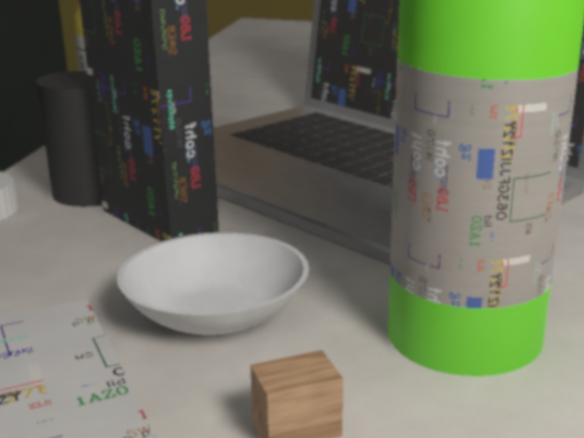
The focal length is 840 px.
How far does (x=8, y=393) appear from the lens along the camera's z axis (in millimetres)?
401

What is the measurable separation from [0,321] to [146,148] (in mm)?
157

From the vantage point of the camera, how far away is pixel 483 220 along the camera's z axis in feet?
1.288

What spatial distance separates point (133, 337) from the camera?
0.472m

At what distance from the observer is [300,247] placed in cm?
57.9

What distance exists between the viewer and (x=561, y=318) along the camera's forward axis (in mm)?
479

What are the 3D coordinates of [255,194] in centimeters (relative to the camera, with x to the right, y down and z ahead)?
(-2.6, -1.8, 64.1)

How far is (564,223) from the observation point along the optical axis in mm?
612

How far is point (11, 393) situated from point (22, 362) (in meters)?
0.027

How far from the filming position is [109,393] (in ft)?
1.308

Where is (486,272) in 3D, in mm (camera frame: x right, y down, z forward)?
(95, 26, 403)

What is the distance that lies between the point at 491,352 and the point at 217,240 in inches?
7.58

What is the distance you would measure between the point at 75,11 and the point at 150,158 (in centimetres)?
26.0

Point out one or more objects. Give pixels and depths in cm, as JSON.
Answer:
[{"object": "bowl", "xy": [213, 281], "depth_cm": 52.2}, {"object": "block", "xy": [296, 401], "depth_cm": 36.8}, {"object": "book", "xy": [27, 418], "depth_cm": 38.3}]

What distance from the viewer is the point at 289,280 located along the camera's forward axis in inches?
19.60
